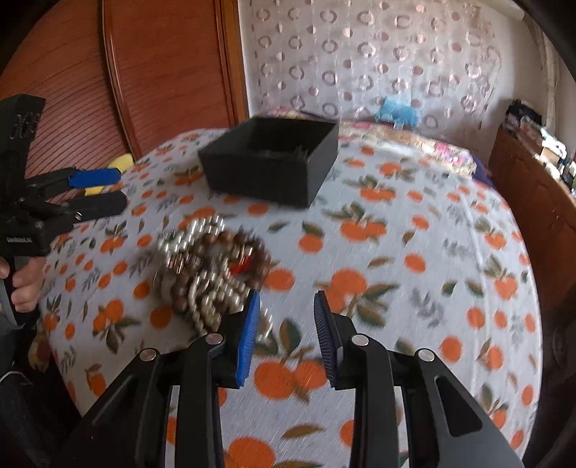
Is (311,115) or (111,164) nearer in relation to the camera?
(111,164)

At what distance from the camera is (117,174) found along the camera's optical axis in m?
0.17

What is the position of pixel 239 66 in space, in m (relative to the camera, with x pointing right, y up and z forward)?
(-0.473, 1.775, 1.677)

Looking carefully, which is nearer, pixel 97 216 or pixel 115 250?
pixel 97 216

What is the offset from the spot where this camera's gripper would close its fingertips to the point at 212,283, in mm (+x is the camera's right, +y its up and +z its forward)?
(-54, 8, 21)

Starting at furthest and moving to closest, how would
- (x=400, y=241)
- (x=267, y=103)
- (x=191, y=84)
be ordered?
(x=267, y=103), (x=191, y=84), (x=400, y=241)

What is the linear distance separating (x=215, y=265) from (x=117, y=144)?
0.95 m

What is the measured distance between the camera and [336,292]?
0.16 metres

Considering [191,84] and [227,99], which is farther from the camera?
[227,99]

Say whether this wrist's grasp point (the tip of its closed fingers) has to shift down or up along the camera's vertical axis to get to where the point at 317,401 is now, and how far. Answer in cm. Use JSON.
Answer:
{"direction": "down", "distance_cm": 5.9}

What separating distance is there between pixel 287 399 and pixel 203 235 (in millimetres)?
138

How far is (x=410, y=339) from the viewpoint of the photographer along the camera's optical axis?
12.6cm

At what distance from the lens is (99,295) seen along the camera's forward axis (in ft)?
0.53

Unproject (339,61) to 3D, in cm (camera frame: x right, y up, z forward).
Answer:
(46.0, 158.1, 141.0)

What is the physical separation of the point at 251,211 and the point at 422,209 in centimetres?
18.9

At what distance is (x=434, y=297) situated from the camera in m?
0.14

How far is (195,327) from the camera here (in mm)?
142

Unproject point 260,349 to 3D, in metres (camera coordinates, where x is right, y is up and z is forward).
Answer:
(-0.018, -0.070, 0.133)

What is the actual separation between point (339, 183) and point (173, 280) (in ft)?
0.68

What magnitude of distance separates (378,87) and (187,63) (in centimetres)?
154.1

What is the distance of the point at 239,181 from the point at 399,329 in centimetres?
20.3

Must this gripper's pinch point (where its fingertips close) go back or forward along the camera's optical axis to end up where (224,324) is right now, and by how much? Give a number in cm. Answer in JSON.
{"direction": "back", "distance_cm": 4.1}

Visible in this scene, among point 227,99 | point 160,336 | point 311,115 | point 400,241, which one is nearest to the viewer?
point 160,336

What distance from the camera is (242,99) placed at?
1.93 meters

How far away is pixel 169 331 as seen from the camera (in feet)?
0.47

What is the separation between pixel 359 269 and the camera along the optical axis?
6.69 inches

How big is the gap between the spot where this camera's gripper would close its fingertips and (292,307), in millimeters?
26
